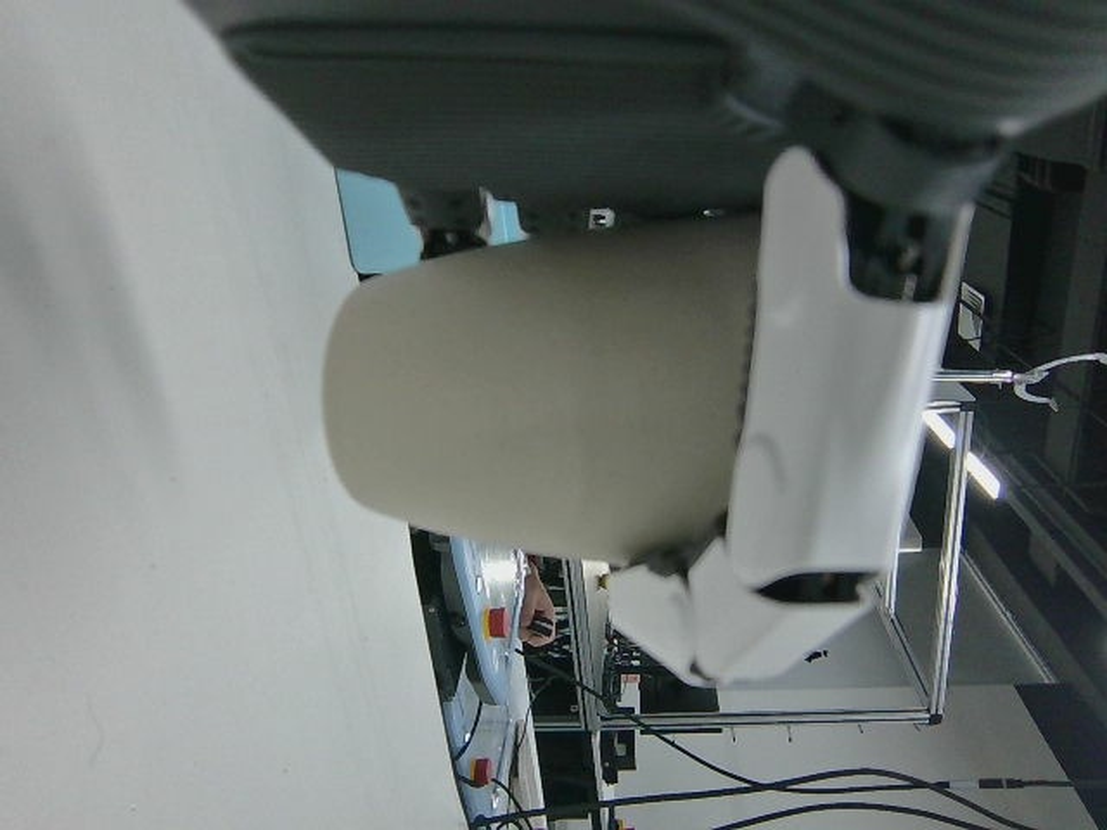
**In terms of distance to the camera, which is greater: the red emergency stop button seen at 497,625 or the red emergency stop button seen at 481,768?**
Of the pair the red emergency stop button seen at 497,625 and the red emergency stop button seen at 481,768, the one farther out is the red emergency stop button seen at 481,768.

